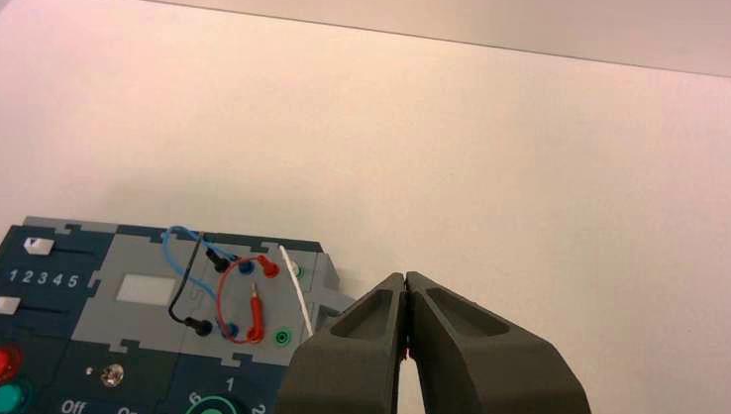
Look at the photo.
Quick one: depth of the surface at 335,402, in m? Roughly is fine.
about 0.07 m

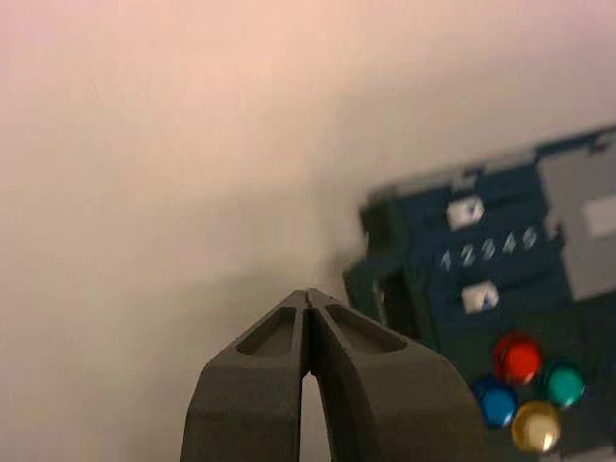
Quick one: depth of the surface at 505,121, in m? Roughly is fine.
about 0.38 m

